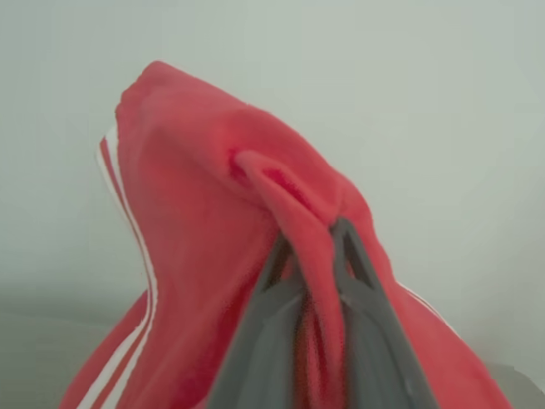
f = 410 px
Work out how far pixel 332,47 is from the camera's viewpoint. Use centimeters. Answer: ~52.1 cm
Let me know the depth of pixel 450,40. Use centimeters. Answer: ~53.8 cm
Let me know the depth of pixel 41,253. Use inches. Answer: ~23.6 in
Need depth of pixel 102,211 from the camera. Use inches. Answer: ~22.9 in
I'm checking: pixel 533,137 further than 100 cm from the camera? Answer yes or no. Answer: No
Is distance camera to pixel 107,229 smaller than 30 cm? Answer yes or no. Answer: No
